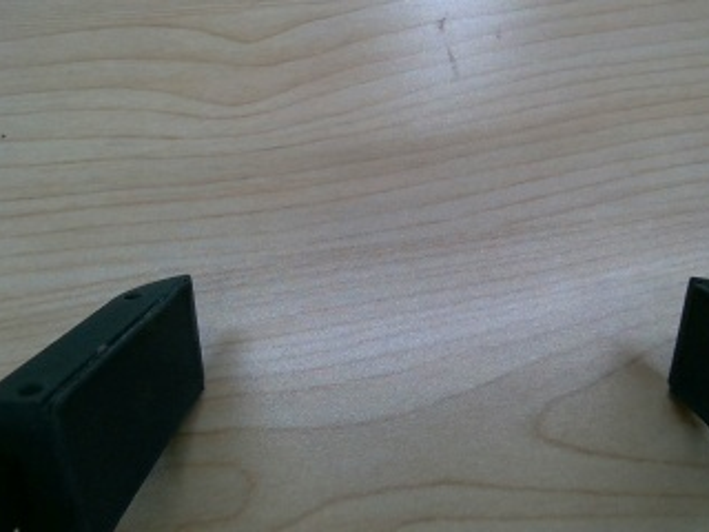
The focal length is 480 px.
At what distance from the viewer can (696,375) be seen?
0.077m

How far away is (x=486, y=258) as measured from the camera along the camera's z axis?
0.352 ft

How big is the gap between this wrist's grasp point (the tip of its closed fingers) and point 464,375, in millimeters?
22

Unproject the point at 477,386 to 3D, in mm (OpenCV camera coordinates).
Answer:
(25, 24, 95)

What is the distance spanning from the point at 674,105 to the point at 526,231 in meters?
0.060

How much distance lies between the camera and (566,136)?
0.121 meters

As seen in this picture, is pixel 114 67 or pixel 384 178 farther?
pixel 114 67

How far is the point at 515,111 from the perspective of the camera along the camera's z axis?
12.5cm

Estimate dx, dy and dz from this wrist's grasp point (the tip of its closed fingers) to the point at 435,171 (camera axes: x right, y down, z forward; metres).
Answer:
(0.001, -0.030, 0.007)

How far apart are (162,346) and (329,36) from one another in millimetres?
106

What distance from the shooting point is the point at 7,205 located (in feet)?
0.401

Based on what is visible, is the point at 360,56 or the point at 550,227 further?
the point at 360,56

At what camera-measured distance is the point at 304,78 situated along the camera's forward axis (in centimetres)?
13.5

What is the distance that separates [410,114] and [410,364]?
0.067 m

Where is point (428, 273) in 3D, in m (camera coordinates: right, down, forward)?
(0.017, 0.002, 0.107)

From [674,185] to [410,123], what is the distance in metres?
0.068

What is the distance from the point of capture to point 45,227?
0.119 metres

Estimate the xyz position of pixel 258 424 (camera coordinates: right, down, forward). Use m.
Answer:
(-0.019, 0.031, 0.096)

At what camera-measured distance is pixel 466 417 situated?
9.3 centimetres

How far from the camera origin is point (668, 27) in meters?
0.136

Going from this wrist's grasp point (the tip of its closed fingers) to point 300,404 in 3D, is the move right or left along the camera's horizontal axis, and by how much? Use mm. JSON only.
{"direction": "left", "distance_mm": 30}

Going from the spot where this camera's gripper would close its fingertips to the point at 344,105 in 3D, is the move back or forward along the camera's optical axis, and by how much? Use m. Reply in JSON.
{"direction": "forward", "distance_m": 0.018}

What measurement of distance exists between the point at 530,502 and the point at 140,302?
0.250 ft

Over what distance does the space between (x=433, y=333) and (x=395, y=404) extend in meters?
0.017

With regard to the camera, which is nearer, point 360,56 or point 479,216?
point 479,216
